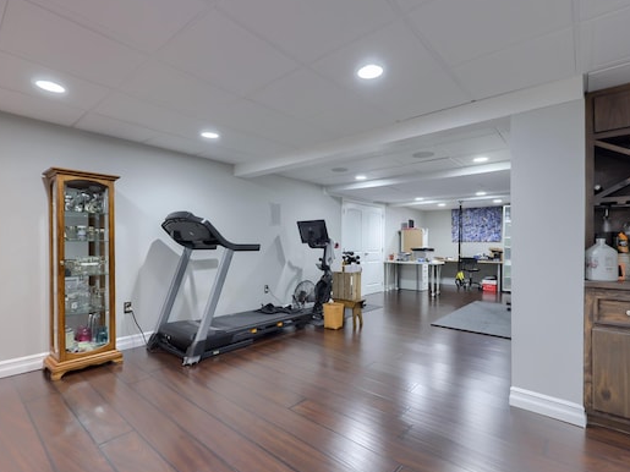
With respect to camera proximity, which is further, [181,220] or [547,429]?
[181,220]

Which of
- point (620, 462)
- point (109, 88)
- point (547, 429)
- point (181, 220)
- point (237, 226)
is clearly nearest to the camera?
point (620, 462)

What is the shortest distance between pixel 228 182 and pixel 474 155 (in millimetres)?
3370

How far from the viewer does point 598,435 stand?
198 cm

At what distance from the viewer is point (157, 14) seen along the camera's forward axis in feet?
5.28

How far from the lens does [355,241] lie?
727 centimetres

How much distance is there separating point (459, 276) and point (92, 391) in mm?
7883

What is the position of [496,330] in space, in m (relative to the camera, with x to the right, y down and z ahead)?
(2.47, 1.30, 4.31)

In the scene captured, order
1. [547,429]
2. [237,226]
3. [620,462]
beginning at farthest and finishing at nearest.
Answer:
[237,226], [547,429], [620,462]

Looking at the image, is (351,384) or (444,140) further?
(444,140)

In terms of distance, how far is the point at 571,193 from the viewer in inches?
85.7

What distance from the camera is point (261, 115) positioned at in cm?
290

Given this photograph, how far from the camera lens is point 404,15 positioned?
1.62m

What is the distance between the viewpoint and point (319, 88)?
7.89 feet

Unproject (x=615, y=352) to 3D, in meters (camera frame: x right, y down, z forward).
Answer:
(1.94, 0.75, 2.03)

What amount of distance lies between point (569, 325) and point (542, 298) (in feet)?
0.75

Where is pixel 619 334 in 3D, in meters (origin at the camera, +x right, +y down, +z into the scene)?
(1.95, 0.63, 2.03)

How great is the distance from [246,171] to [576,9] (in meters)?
3.79

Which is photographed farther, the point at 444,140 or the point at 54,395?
the point at 444,140

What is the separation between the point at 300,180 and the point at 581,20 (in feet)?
14.7

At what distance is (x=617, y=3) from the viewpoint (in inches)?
59.9

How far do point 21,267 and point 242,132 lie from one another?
2439 mm

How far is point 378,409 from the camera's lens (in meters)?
2.29
